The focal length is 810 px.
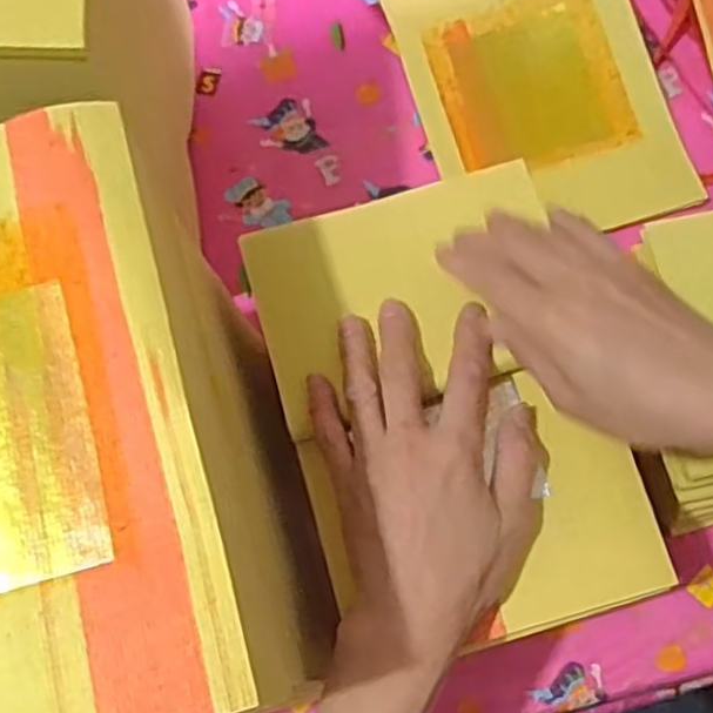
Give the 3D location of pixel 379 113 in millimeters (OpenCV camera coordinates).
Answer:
(19, -170, 602)

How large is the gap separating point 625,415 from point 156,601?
0.196 m

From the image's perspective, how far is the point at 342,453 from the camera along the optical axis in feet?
1.253

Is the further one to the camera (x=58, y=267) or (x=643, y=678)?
(x=643, y=678)

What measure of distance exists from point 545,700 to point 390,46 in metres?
0.462

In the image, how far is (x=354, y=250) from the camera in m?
0.438

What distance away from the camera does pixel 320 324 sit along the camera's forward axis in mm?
427

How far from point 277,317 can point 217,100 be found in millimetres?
259

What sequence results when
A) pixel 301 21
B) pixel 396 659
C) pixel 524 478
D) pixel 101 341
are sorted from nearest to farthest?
pixel 101 341 → pixel 396 659 → pixel 524 478 → pixel 301 21

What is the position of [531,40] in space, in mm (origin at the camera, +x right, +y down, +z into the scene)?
(127, -222, 600)

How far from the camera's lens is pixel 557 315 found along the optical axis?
0.345 meters

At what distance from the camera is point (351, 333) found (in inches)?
16.31

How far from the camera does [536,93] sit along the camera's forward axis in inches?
23.18

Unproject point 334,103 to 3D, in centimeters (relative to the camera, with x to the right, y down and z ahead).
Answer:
(-1.3, -17.8, 60.9)

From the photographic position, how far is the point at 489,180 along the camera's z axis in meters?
0.441

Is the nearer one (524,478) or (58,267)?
(58,267)

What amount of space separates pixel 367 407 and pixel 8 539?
16.9 cm

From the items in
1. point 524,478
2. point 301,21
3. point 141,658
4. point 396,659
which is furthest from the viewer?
point 301,21

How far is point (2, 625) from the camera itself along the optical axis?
0.259m

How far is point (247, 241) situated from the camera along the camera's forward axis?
0.439 metres

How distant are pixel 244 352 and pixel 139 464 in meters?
0.200

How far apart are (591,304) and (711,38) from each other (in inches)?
12.55

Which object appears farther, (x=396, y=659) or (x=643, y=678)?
(x=643, y=678)
